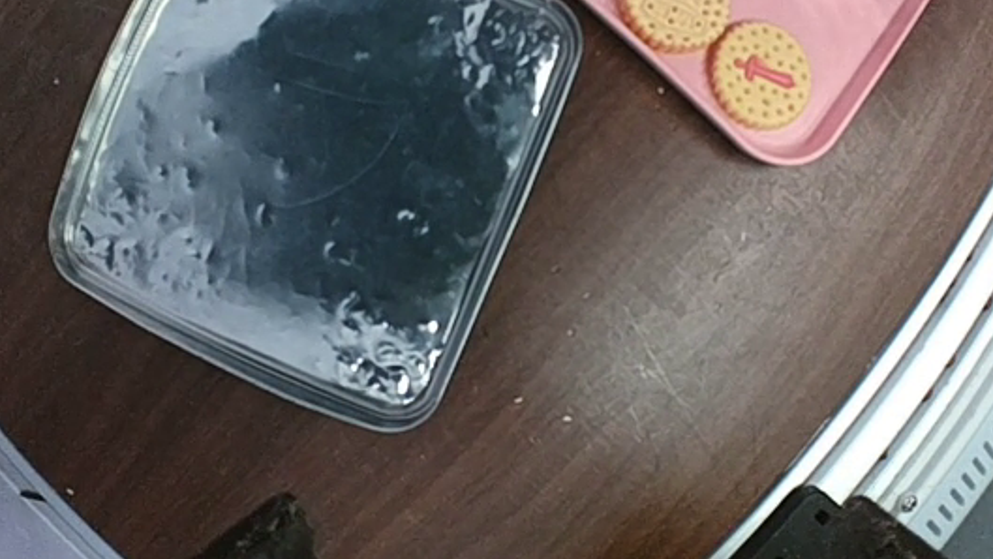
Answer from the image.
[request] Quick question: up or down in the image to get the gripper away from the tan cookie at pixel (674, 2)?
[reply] down
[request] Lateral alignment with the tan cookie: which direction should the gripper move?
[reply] right
